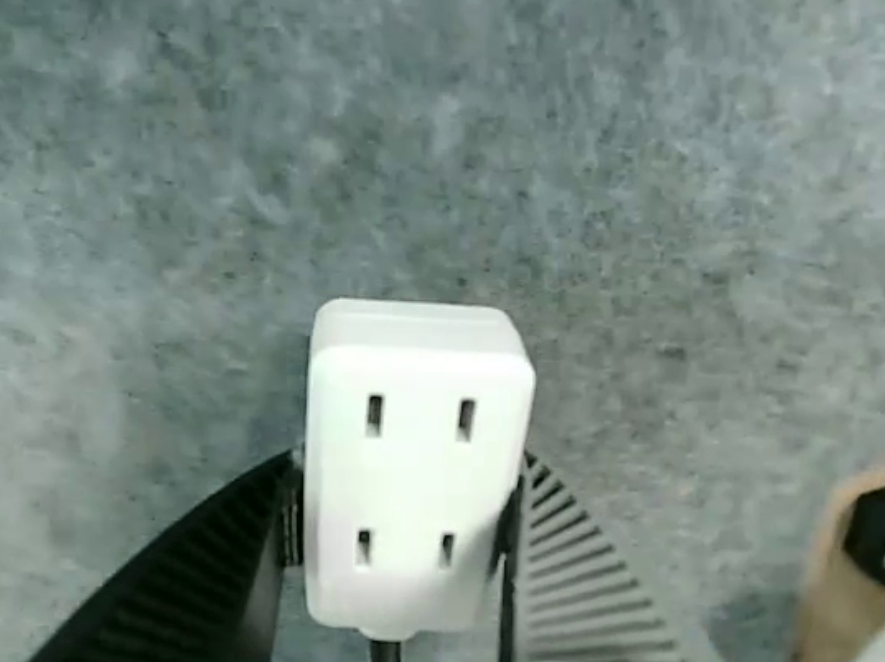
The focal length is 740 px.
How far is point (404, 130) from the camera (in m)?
0.129
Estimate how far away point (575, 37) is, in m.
0.119
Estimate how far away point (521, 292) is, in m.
0.136
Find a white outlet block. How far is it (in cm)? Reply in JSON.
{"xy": [416, 379], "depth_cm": 10.6}
